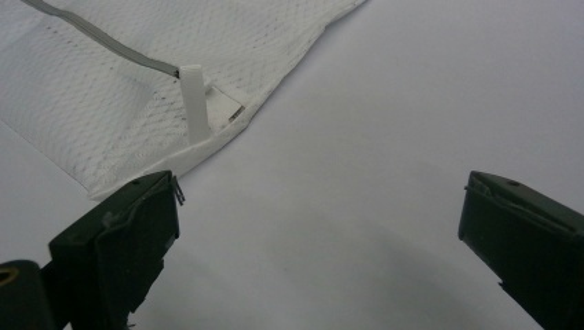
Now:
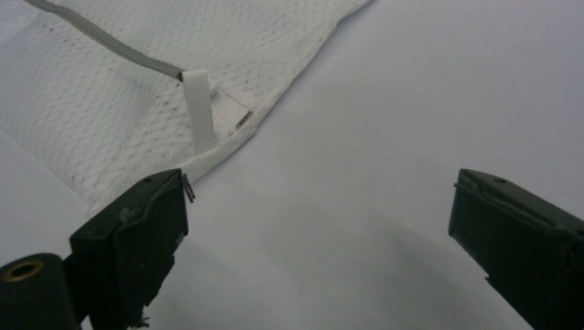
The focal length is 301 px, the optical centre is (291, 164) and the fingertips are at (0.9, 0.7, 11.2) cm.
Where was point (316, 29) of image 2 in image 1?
[305, 32]
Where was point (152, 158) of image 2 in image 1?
[150, 147]
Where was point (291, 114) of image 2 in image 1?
[282, 110]
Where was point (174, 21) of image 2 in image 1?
[172, 24]
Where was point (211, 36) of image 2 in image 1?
[207, 38]
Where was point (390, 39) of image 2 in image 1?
[376, 41]
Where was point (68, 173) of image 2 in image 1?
[69, 163]
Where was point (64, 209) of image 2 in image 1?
[64, 197]
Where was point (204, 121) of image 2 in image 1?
[199, 114]
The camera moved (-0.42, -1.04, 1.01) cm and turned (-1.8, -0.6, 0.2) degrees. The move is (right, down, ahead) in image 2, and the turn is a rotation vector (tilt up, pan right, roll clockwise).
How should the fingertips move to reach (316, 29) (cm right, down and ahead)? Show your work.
Same point in image 1: (305, 32)
Lens distortion: small
With the camera's turn undone = (305, 32) rotated by (1.8, 0.6, -0.2) degrees = (308, 20)
Shift in y = 20 - 29 = -9 px, too small to triangulate
Estimated depth ~ 18.8 cm
Right of the camera = (x - centre x) * depth / focal length = (316 - 291) * 18.8 / 301 = 1.6 cm
Down from the camera = (y - centre y) * depth / focal length = (29 - 164) * 18.8 / 301 = -8.4 cm
Offset = (right, down, depth) - fingertips = (1.6, -8.4, 18.8) - (0.9, 0.7, 11.2) = (0.7, -9.1, 7.6) cm
If I closed now, would that point be between the fingertips? no
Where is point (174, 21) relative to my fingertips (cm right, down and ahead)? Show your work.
Same point in image 1: (172, 24)
Lens distortion: small
With the camera's turn undone = (172, 24) rotated by (1.8, 0.6, -0.2) degrees = (173, 13)
Shift in y = 13 - 21 = -8 px, too small to triangulate
Estimated depth ~ 21.1 cm
Right of the camera ~ -8.3 cm
Down from the camera ~ -10.2 cm
Offset = (right, down, depth) - fingertips = (-8.3, -10.2, 21.1) - (0.9, 0.7, 11.2) = (-9.2, -10.9, 9.9) cm
If I closed now, would that point be between the fingertips? no
